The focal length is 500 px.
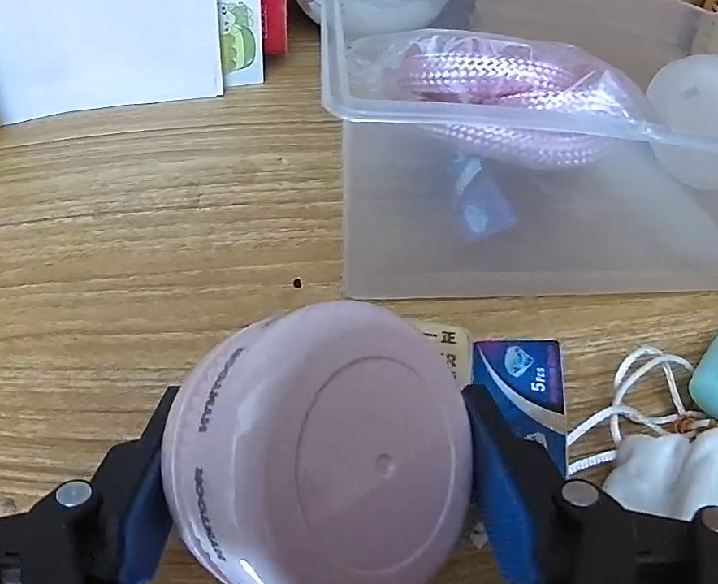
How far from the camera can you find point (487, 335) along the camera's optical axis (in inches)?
6.16

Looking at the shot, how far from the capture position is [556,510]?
7.6 centimetres

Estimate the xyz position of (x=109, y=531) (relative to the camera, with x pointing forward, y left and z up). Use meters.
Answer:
(0.067, 0.040, -0.040)

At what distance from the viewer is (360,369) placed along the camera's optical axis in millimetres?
88

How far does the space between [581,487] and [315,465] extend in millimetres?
48

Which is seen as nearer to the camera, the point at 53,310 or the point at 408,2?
the point at 53,310

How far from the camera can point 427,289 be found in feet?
0.526

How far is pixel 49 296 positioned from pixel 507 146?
0.500 feet

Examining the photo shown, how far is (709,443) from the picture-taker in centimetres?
10.0

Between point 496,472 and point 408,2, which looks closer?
point 496,472

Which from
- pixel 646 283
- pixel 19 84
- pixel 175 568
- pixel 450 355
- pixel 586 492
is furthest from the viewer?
pixel 19 84

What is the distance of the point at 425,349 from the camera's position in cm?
10.0

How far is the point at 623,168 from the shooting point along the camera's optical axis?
0.117 m

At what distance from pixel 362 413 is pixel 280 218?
0.365 ft

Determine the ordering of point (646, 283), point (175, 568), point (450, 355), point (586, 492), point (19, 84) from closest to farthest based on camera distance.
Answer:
point (586, 492), point (175, 568), point (450, 355), point (646, 283), point (19, 84)

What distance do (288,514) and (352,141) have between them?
0.256 ft

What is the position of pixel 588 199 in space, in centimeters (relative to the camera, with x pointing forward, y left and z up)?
(12.8, -6.5, 2.5)

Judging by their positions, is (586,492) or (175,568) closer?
(586,492)

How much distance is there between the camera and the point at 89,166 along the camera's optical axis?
194mm

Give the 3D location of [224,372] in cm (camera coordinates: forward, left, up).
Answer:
(7.8, 2.1, -1.3)

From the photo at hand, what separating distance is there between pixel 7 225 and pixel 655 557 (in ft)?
0.764

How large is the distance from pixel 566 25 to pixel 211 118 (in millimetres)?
197

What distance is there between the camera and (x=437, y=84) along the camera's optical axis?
128mm
